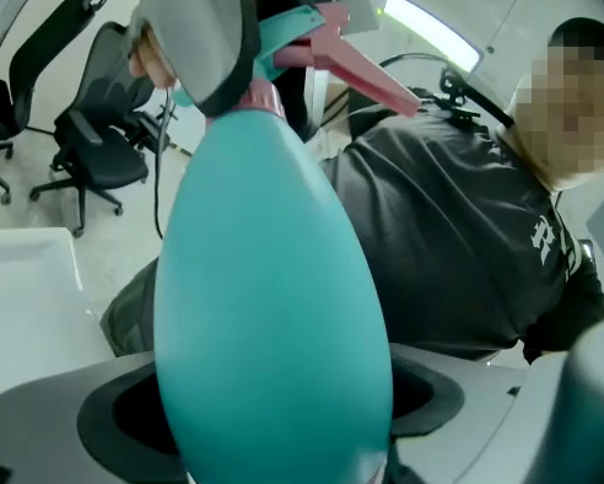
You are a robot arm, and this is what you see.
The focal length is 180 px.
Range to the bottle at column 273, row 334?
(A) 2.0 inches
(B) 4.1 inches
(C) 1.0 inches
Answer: (A)
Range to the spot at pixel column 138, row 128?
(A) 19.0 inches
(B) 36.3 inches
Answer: (B)
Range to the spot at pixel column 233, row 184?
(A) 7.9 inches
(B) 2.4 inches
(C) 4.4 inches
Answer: (B)
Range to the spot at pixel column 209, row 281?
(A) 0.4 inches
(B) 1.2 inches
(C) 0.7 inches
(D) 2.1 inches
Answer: (D)
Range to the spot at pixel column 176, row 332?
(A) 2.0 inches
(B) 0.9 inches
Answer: (A)
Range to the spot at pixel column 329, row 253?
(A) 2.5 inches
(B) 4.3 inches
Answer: (A)
